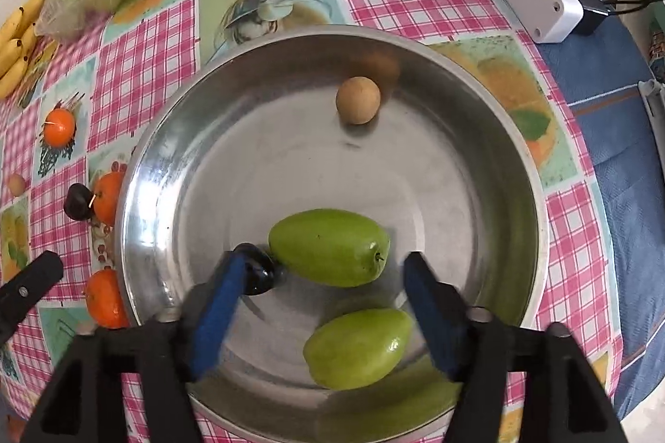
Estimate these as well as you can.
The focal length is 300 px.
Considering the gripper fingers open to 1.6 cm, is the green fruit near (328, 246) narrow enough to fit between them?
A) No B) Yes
A
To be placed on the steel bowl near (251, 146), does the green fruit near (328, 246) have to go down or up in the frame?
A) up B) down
A
